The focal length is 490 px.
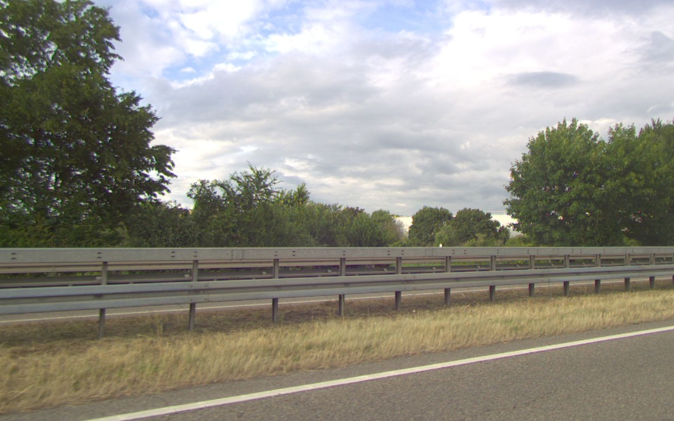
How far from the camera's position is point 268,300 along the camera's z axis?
961 cm

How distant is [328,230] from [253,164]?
45.1 feet

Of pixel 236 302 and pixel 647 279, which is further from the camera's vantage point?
pixel 647 279

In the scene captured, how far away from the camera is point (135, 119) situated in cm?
1653

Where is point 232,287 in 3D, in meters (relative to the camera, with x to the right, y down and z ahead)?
(-1.63, 1.16, 7.56)

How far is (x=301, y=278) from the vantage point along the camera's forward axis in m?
8.09

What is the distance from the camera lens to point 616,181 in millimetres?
31227

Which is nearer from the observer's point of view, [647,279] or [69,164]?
[647,279]

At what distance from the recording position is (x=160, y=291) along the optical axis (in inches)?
277

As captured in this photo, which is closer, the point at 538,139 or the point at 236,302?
the point at 236,302

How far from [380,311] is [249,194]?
13.6 meters

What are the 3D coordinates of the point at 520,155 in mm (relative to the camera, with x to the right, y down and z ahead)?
(14033, -4010, 37339)

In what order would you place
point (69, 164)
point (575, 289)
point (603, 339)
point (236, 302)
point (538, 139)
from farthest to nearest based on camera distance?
point (538, 139), point (69, 164), point (575, 289), point (236, 302), point (603, 339)

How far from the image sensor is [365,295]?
34.7 ft

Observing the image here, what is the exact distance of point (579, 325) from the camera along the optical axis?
737cm

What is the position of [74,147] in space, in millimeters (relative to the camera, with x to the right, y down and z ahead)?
(-8556, -1939, 15942)

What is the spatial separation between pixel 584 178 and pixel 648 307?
26.7m

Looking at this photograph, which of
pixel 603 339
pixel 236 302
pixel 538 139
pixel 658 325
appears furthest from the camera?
pixel 538 139

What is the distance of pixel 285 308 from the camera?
29.4 feet

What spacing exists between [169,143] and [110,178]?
2.56 metres

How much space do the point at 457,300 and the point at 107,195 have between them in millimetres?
13913

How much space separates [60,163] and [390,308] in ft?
44.5

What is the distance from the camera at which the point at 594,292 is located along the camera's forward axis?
11621 millimetres
